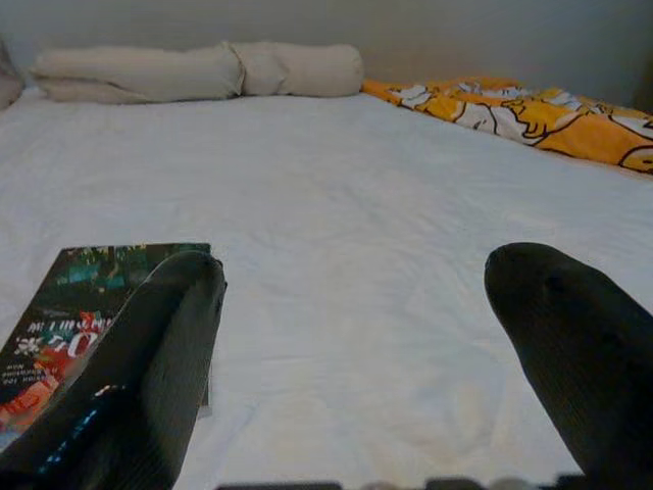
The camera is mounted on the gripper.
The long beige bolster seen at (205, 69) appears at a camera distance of 101.8 cm.
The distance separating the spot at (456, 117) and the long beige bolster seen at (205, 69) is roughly 62.2 cm.
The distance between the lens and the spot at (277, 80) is 110.2 cm.
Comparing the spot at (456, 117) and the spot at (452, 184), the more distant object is the spot at (456, 117).
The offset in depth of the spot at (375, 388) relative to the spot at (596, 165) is -46.2 cm.
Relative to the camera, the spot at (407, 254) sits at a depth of 46.0 cm.
